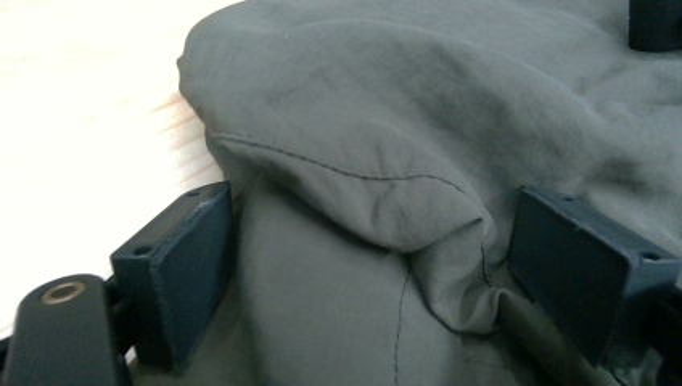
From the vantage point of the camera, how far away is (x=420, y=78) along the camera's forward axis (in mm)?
91

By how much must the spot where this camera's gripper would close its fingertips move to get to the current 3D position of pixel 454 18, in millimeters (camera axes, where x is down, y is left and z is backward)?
(-73, -33, -17)

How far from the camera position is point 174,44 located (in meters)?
0.13

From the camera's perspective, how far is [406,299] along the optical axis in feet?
0.26

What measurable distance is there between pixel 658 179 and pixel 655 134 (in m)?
0.01

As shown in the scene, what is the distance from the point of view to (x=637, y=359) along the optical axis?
0.07 metres

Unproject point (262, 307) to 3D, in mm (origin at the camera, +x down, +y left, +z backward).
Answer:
(24, 17, -74)

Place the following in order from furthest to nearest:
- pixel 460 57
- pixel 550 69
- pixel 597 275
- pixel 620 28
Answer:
pixel 620 28, pixel 550 69, pixel 460 57, pixel 597 275

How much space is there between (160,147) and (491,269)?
0.11 metres

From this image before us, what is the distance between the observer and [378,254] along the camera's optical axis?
8.1 cm

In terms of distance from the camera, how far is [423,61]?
91 millimetres

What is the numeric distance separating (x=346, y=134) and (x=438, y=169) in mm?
23

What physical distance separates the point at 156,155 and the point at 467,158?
0.308 feet

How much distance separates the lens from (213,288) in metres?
0.08

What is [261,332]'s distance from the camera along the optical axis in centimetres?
7.2

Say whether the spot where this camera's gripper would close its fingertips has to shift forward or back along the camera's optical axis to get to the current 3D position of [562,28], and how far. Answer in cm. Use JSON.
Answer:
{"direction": "forward", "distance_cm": 2.2}

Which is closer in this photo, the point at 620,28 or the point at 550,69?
the point at 550,69

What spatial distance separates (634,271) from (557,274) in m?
0.02

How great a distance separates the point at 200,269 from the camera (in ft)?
0.24

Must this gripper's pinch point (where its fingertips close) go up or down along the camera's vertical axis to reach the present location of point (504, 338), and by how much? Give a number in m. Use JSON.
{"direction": "down", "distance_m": 0.026}

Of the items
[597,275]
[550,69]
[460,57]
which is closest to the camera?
[597,275]

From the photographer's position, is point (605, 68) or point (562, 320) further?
point (605, 68)

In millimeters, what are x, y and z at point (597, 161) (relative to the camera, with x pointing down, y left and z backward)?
(-9, -69, -94)

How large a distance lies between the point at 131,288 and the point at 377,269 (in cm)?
4.9

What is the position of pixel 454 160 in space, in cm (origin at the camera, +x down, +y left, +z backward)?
(-0.9, -3.0, -9.1)

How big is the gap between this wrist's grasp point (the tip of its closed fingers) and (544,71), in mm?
77

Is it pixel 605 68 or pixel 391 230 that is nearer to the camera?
pixel 391 230
